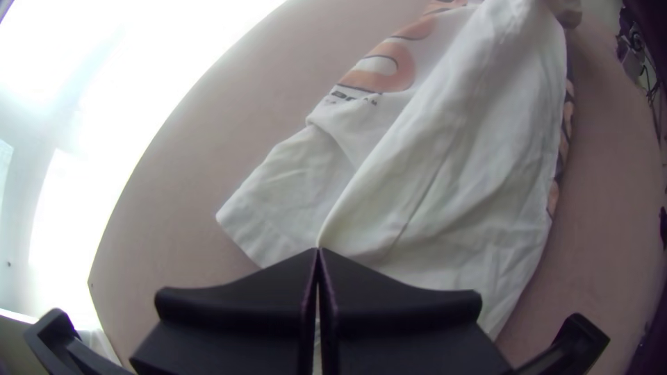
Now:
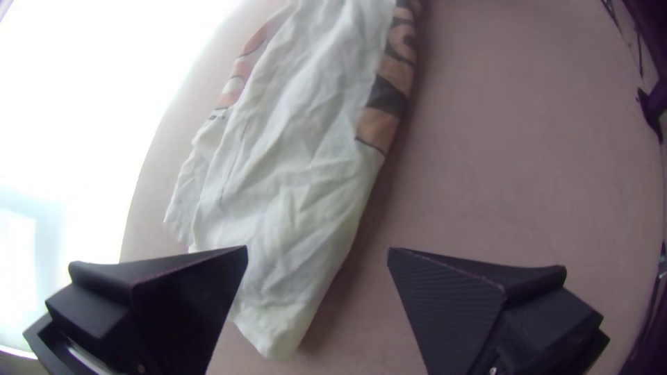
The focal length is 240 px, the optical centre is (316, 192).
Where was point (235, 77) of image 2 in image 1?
[385, 57]
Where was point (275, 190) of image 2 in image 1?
[482, 246]
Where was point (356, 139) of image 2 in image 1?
[546, 209]
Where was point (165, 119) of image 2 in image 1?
[214, 68]
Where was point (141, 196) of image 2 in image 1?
[156, 158]
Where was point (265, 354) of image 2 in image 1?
out of view
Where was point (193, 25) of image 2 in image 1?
out of view
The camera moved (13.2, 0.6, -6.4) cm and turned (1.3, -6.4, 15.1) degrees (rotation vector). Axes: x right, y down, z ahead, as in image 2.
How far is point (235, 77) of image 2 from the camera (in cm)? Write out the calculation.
Match in image 1: (385, 57)
Lens distortion: too large to triangulate
Depth ≈ 22.6 cm
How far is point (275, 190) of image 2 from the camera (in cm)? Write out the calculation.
Match in image 1: (482, 246)
Lens distortion: too large to triangulate
Depth ≈ 15.9 cm
